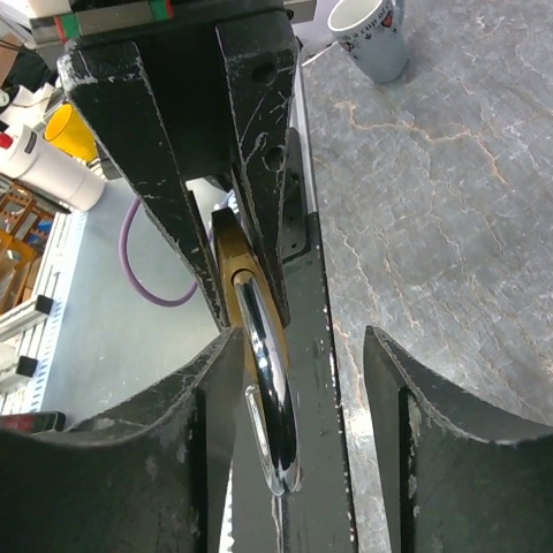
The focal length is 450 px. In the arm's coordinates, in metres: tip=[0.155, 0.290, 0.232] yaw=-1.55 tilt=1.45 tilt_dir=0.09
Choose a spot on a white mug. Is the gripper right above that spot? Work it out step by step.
White mug: pixel (364, 25)
Where the gripper would land: (471, 452)
Gap right in the image ≈ -0.006 m
Gap up in the image ≈ 0.401 m
Image right, in the arm's axes = (cos(yaw), sin(yaw)) = (cos(-1.55), sin(-1.55)) = (0.021, -1.000)
Image up, in the arm's axes = (-sin(yaw), cos(yaw)) = (1.000, 0.021)
Move = gap right * image right + gap up * image up = -0.006 * (0.021, -1.000) + 0.401 * (1.000, 0.021) = (0.401, 0.014) m
Target = tip + move = (0.155, 0.290) + (0.401, 0.014) = (0.556, 0.304) m
Length of the move = sqrt(0.401^2 + 0.014^2) = 0.401 m
Lined up (within 0.02 m)? 0.401 >= 0.02, so no
